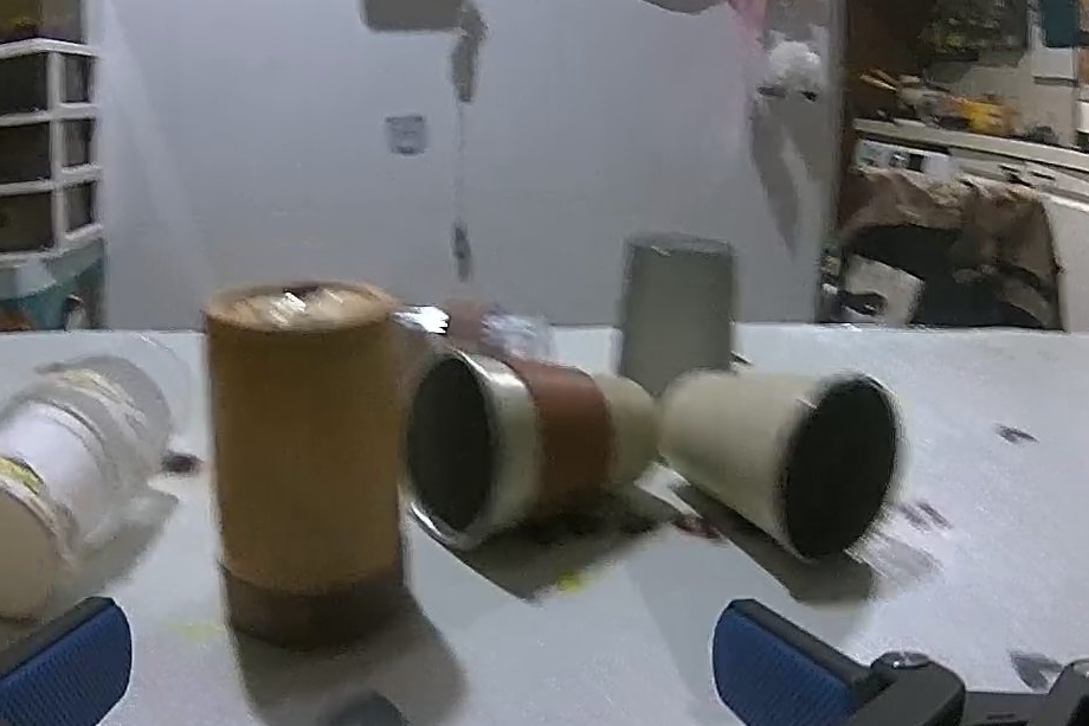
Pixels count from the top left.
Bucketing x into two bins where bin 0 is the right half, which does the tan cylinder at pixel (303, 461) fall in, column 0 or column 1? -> column 1
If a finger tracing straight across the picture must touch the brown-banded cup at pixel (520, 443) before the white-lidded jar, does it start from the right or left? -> right
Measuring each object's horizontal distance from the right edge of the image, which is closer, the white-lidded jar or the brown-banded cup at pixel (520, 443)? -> the brown-banded cup
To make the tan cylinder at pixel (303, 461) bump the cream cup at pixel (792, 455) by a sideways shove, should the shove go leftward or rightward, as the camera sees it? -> rightward
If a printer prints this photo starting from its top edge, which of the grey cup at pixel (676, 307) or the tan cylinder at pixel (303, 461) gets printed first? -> the grey cup
